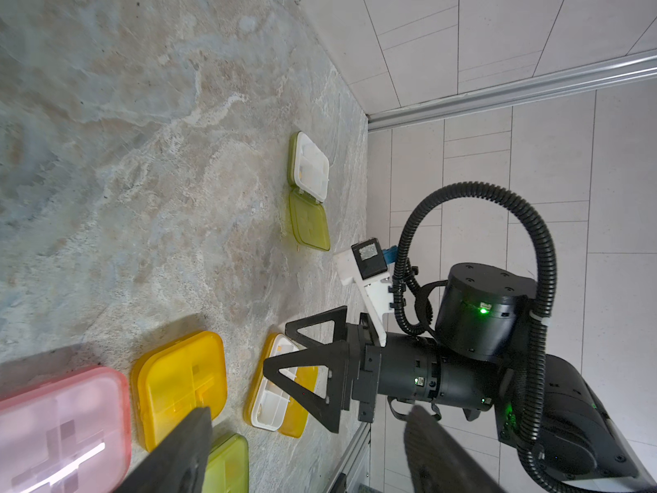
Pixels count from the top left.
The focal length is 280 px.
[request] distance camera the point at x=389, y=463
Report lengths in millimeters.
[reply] 715 millimeters
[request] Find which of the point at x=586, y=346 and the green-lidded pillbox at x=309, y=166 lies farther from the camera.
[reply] The point at x=586, y=346
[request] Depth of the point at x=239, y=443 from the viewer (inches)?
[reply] 9.6 inches
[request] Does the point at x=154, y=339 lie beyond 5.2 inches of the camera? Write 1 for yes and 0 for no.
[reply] 1
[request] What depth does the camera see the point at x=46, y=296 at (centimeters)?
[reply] 13.2 centimeters
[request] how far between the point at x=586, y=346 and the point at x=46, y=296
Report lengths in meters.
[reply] 0.800 meters
